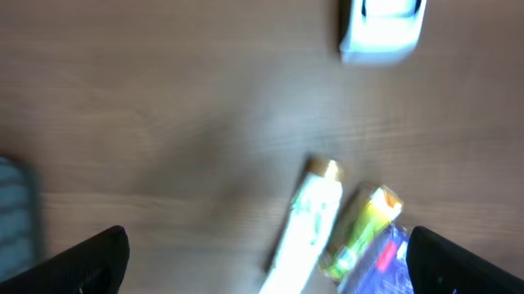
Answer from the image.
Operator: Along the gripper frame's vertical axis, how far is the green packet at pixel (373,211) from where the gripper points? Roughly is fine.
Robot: 144 mm down.
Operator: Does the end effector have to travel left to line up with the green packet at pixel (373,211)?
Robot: No.
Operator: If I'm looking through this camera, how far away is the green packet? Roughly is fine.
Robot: 330 mm.
